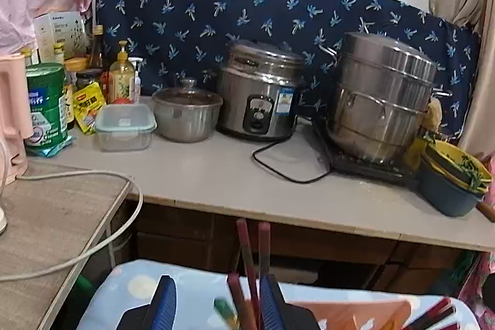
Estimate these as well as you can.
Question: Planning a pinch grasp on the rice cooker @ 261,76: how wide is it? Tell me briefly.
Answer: That'd be about 21.9 cm.

